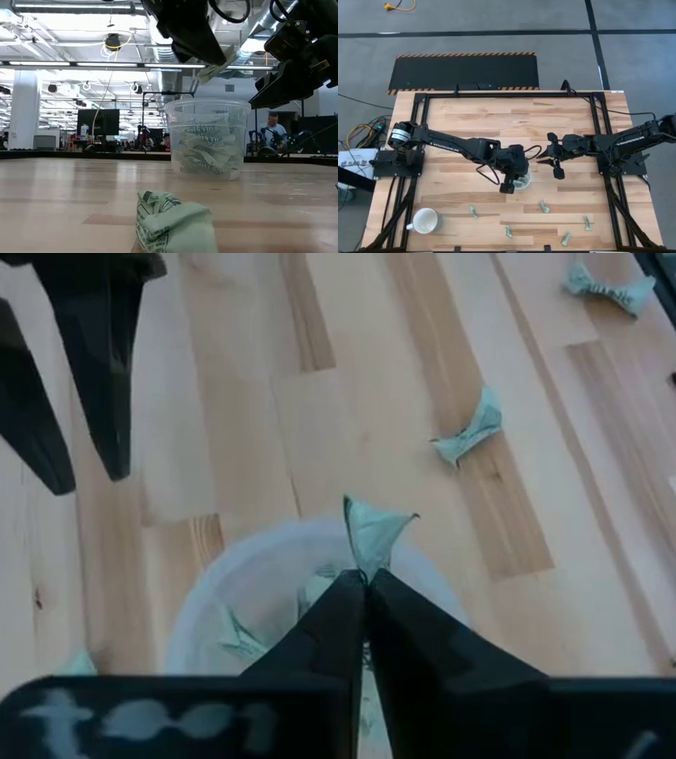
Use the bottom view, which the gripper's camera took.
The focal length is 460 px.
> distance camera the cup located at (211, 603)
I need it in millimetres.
163 millimetres, roughly.
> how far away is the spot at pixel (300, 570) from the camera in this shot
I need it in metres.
Somewhere near 0.174 metres.
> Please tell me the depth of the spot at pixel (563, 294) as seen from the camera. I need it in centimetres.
Estimated at 31.8 centimetres.
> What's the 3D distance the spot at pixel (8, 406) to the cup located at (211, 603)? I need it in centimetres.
9.0 centimetres or so.
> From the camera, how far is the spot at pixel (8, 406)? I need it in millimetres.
Estimated at 135 millimetres.
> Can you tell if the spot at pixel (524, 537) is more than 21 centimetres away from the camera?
Yes
